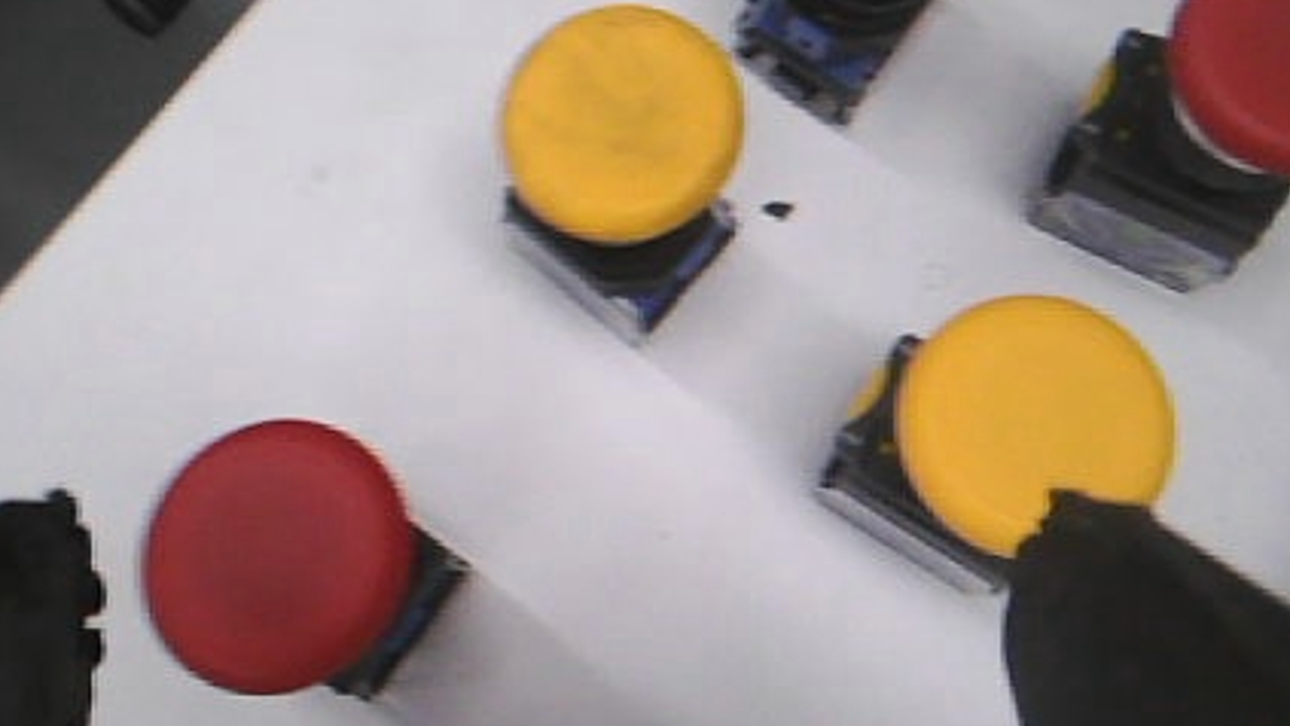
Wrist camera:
Q1. How far off is the red-capped button at pixel (282, 535) from whoever took this picture (meters)? Digits only.
A1. 0.228

Q2. Guess how far the yellow button at pixel (626, 105) is from the lens. Answer in meters. Digits only.
A2. 0.258

Q3. Tell me the width of the yellow button at pixel (626, 105) in the real world. Answer in meters. Digits only.
A3. 0.042

Q4. Give me the width of the red-capped button at pixel (282, 535), please. Answer in meters. Digits only.
A4. 0.041

Q5. distance from the red-capped button at pixel (282, 535) to the yellow button at pixel (626, 105) (meters)? Digits only.
A5. 0.092

